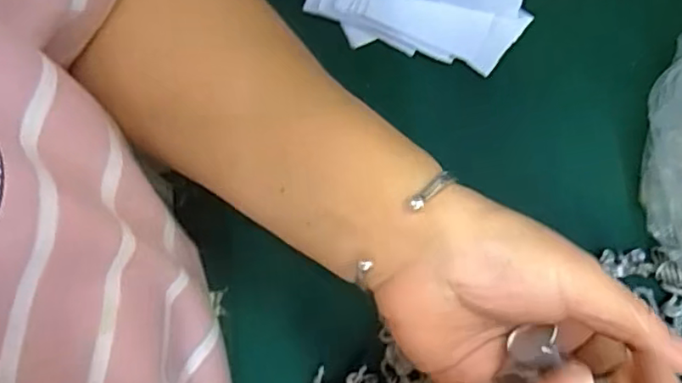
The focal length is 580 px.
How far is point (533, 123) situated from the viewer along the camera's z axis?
344 millimetres

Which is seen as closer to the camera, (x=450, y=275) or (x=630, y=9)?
(x=450, y=275)

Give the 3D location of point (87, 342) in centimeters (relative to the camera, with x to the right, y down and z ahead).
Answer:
(-8.4, 5.1, 21.7)

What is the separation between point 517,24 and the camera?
346 millimetres

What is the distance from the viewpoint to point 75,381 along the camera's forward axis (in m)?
0.215

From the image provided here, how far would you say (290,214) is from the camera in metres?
0.235

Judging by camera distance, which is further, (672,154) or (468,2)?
(468,2)

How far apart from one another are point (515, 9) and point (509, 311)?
0.704ft

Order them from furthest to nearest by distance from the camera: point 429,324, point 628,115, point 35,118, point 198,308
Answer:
point 628,115, point 198,308, point 429,324, point 35,118

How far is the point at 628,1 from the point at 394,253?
248mm

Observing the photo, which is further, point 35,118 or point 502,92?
point 502,92

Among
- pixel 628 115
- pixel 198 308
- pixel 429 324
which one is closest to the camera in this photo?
pixel 429 324

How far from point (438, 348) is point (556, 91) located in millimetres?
192

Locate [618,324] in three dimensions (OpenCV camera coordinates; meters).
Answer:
(0.100, 0.048, 0.200)

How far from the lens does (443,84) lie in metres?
0.352

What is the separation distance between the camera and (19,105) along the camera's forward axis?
195mm

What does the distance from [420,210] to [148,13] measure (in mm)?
132

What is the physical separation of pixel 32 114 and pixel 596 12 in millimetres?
306

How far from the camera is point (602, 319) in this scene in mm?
200

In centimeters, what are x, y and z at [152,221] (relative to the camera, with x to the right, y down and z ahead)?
(-7.2, 1.1, 24.2)

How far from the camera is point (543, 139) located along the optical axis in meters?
0.343

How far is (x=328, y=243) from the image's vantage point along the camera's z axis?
0.760ft

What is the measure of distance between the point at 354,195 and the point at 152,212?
0.082 metres
